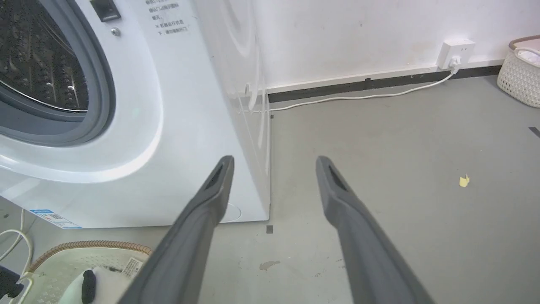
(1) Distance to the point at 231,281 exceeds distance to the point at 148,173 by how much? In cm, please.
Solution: Around 9.4 cm
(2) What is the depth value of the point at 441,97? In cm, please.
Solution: Around 72.9 cm
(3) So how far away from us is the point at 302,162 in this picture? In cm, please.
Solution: Around 64.8 cm
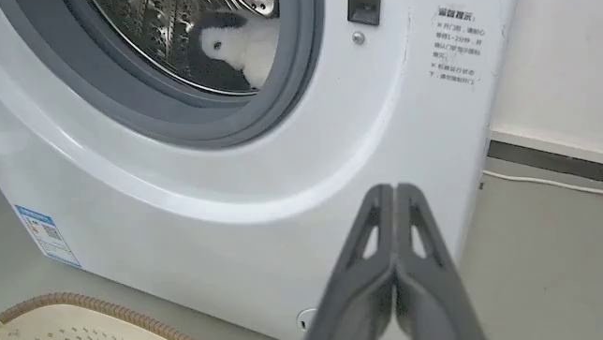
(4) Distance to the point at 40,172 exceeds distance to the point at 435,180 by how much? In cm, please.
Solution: Around 27.1 cm
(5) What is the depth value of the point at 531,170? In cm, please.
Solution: Around 84.7 cm
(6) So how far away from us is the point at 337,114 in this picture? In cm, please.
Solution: Around 38.6 cm
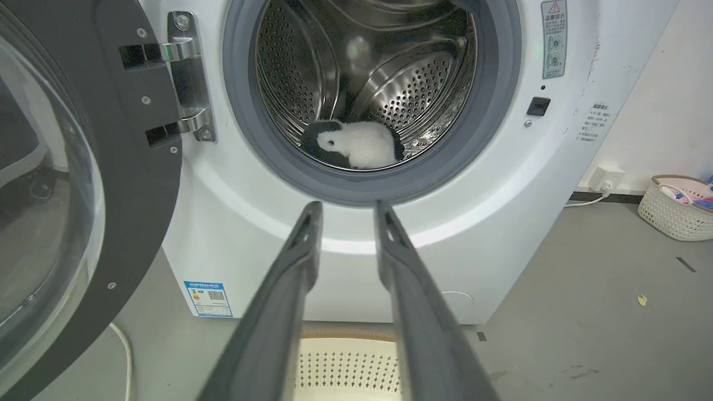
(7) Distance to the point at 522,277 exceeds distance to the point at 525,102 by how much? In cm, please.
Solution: Around 40.4 cm
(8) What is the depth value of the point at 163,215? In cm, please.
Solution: Around 31.3 cm
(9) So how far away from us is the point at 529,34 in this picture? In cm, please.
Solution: Around 29.3 cm
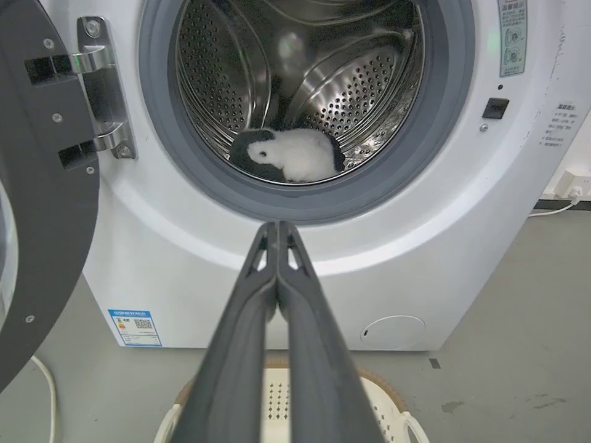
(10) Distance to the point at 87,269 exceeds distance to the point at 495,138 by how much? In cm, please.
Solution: Around 8.1 cm
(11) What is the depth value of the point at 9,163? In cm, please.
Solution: Around 23.4 cm
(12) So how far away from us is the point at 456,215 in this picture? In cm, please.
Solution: Around 39.9 cm
